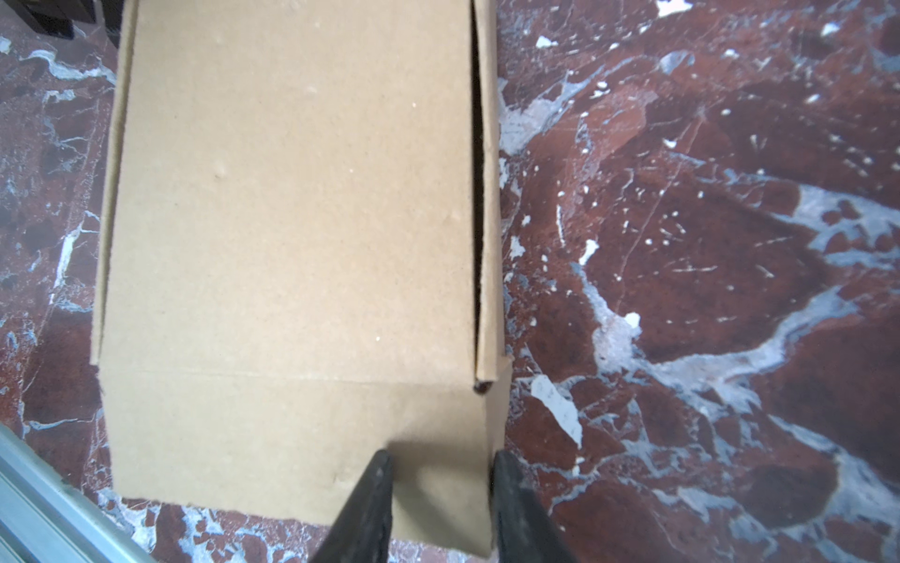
in-plane offset from the tool axis to the cardboard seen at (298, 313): left 4.4 centimetres; up 3.4 centimetres
the cardboard forward offset from the gripper tips along the approach axis: 2.6 centimetres
